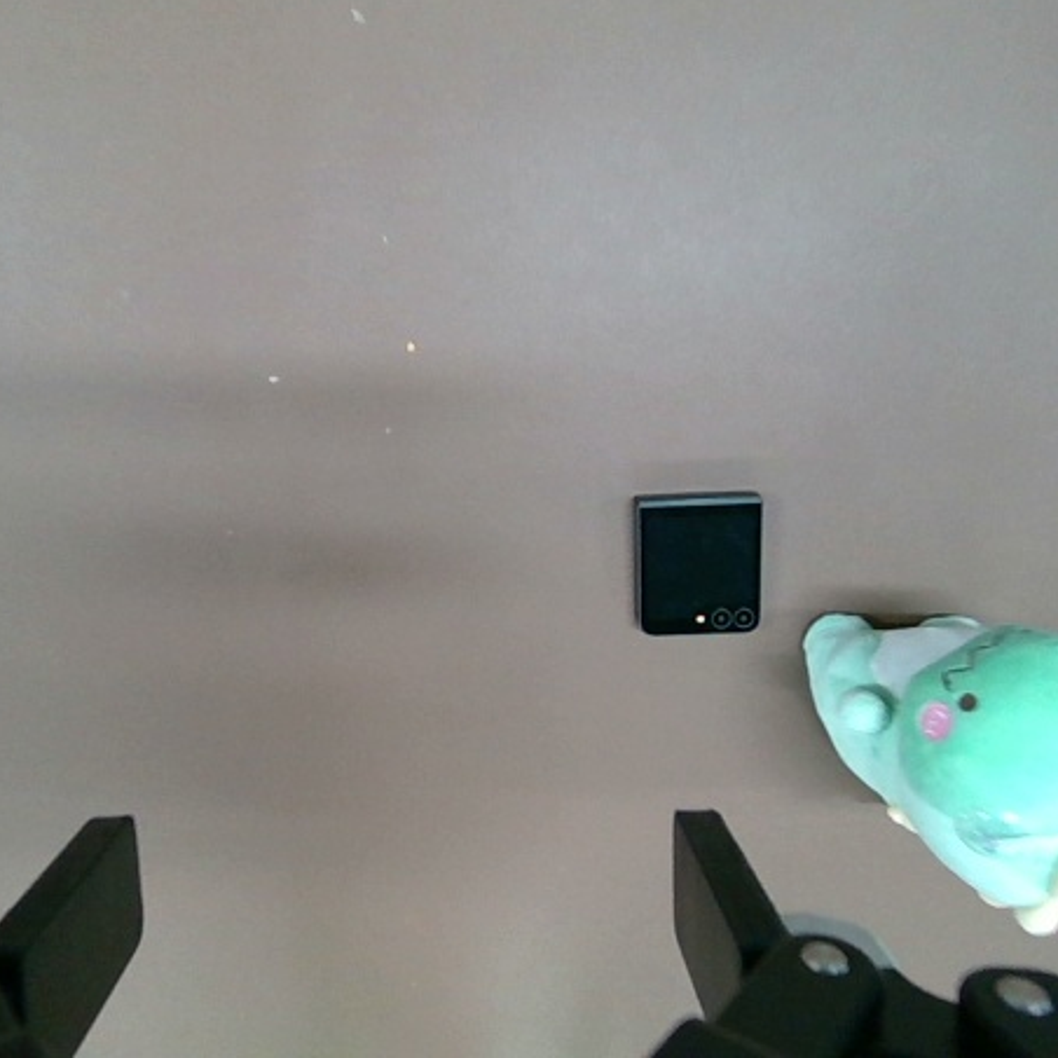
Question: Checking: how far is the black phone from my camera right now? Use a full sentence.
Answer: Measured from the camera, the black phone is 52.4 centimetres away.

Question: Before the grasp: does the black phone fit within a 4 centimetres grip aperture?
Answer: No.

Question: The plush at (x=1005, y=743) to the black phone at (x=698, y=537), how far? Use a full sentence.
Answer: The vector from the plush at (x=1005, y=743) to the black phone at (x=698, y=537) has a length of 19.1 centimetres.

